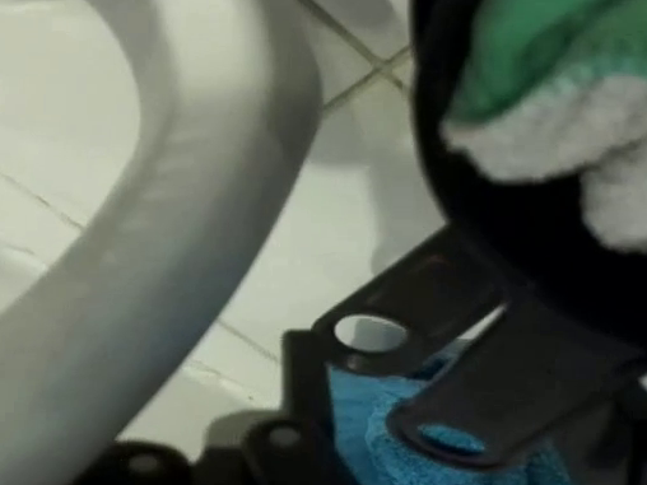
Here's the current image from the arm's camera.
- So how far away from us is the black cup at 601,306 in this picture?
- 12.9 cm.
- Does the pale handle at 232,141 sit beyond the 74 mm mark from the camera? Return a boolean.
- True
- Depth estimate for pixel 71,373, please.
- 10.5 cm.
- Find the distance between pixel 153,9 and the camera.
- 14.2 cm.
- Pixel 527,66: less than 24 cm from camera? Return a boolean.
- True
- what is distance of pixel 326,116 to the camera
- 21.5 cm.
